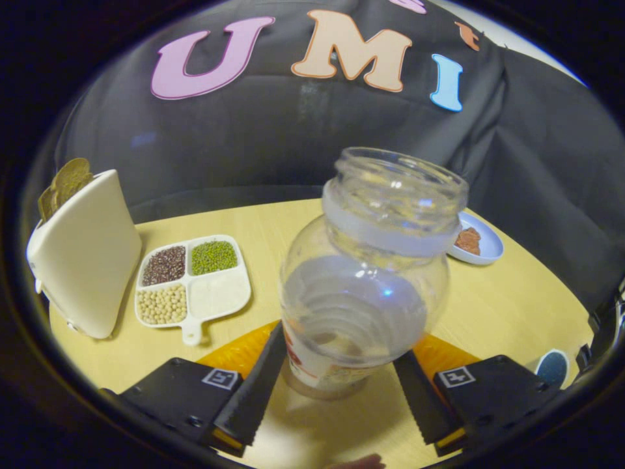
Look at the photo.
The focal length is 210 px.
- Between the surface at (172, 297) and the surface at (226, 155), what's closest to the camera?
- the surface at (172, 297)
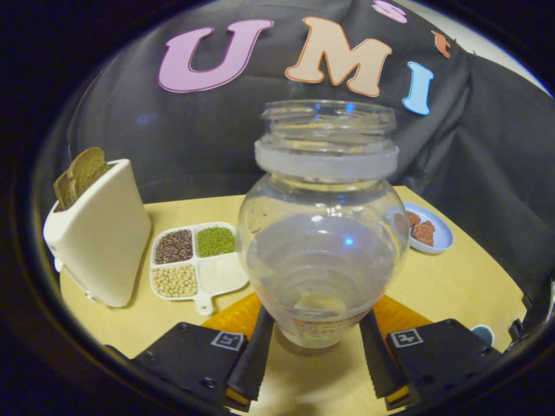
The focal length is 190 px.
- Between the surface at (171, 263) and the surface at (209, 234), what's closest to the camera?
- the surface at (171, 263)
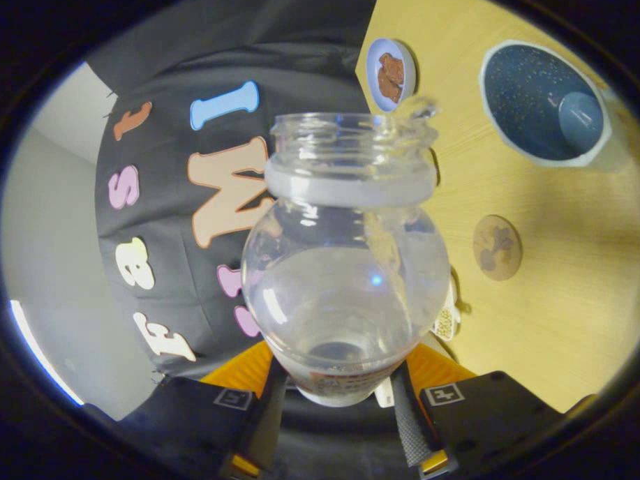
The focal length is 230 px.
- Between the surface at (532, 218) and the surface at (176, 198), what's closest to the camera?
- the surface at (532, 218)
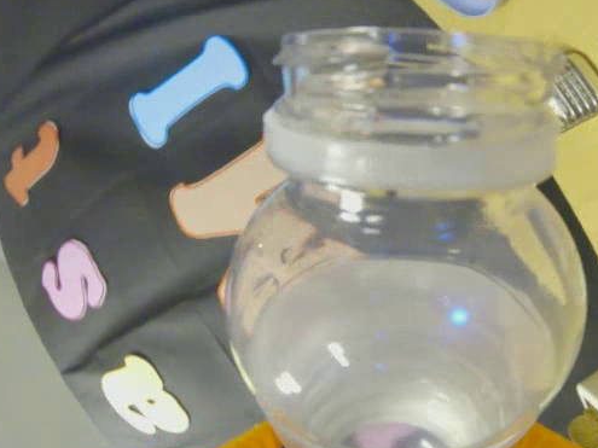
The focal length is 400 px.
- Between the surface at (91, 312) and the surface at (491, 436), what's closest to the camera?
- the surface at (491, 436)
